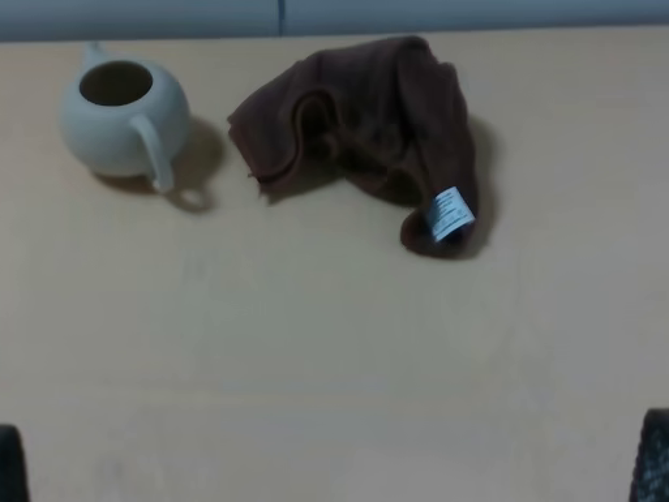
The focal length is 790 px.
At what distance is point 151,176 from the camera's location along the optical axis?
0.54 m

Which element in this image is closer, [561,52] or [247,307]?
[247,307]

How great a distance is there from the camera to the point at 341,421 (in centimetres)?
43.1

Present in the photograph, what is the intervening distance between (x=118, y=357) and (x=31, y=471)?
1.222 feet

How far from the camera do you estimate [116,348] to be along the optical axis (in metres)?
0.46

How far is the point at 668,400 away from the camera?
442 mm

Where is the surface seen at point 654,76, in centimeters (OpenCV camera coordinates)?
(24.6, -13.4, 63.1)

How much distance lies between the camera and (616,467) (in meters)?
0.11

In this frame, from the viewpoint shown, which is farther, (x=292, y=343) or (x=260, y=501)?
(x=292, y=343)

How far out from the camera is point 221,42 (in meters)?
0.66

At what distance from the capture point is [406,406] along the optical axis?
437 millimetres

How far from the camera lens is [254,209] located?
1.757ft

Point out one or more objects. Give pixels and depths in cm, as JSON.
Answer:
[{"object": "teapot", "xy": [123, 120], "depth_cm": 50.7}]

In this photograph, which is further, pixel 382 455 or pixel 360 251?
pixel 360 251

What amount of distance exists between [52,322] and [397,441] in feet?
0.71

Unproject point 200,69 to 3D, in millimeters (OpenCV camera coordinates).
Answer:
(-107, -145, 637)

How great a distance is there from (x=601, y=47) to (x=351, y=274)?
12.32 inches

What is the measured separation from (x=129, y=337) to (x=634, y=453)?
0.39m
